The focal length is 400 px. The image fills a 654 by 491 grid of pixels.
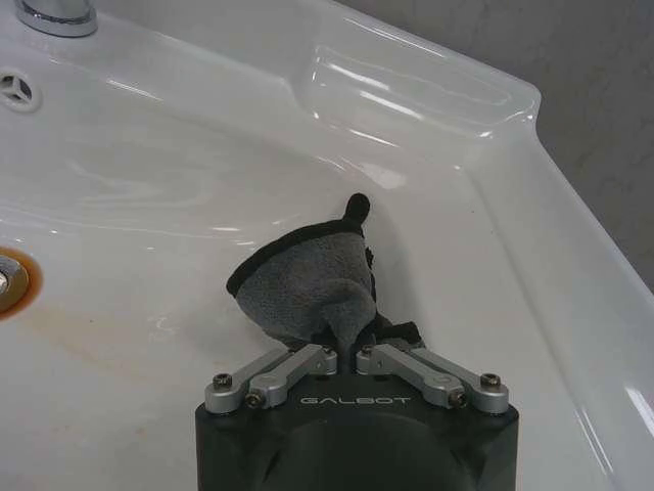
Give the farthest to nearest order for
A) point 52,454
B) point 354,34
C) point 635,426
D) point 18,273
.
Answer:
point 354,34
point 18,273
point 52,454
point 635,426

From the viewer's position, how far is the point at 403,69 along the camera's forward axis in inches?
13.41

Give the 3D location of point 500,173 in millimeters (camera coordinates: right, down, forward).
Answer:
(150, -63, 336)

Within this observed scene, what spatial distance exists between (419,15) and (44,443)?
0.41 meters

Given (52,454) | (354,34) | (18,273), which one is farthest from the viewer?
(354,34)

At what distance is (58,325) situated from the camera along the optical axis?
0.865 feet

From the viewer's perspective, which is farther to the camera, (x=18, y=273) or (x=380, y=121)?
(x=380, y=121)

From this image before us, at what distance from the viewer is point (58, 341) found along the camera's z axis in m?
0.26

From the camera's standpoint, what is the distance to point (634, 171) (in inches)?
18.47

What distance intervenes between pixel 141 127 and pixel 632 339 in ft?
1.08

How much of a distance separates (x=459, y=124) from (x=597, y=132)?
0.19 m

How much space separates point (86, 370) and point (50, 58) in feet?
0.66

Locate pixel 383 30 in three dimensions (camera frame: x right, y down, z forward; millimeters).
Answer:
(51, -183, 333)

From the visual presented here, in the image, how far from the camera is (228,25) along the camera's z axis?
1.048 feet

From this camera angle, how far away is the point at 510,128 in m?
0.36

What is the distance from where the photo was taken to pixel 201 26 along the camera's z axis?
0.32 meters

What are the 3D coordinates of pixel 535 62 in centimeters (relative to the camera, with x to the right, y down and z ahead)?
(20.3, -17.7, 37.7)

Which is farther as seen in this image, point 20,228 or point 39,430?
point 20,228

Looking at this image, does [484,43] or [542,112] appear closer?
[484,43]

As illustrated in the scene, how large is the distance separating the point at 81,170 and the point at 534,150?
1.176 feet

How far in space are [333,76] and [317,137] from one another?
63mm

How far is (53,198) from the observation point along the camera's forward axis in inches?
11.40

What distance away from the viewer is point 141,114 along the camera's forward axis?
269mm
